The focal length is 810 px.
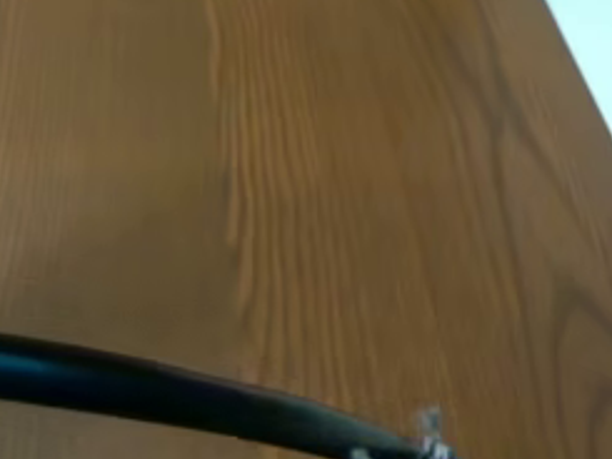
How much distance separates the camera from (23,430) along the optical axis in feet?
1.726

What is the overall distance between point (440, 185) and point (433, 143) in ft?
0.164

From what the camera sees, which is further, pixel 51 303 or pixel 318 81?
pixel 318 81

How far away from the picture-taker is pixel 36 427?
527 mm

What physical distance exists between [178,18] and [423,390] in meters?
0.435

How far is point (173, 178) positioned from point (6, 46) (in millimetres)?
217

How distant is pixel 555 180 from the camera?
68.6cm

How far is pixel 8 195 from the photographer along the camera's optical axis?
25.31 inches

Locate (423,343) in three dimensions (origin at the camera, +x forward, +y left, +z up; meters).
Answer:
(0.579, -0.086, -0.082)

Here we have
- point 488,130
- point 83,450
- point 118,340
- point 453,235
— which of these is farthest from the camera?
point 488,130

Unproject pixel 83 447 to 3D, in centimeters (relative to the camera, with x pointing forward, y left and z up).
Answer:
(52.0, 13.7, -13.7)

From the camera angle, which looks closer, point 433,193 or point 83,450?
point 83,450

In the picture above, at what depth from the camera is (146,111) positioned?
2.320 feet

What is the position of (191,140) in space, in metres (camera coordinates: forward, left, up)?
(0.689, 0.093, 0.074)

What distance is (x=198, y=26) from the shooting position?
0.780 meters

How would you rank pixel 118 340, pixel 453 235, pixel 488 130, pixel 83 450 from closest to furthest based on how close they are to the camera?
pixel 83 450 < pixel 118 340 < pixel 453 235 < pixel 488 130

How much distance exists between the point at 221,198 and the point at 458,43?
11.87 inches

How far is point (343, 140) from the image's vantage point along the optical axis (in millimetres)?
700

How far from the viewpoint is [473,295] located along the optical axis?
60.6 cm

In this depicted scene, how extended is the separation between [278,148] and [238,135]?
3.6 centimetres

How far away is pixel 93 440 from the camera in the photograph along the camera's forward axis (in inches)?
20.62

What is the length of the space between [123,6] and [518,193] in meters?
0.411

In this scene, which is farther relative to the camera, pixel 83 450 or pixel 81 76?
pixel 81 76
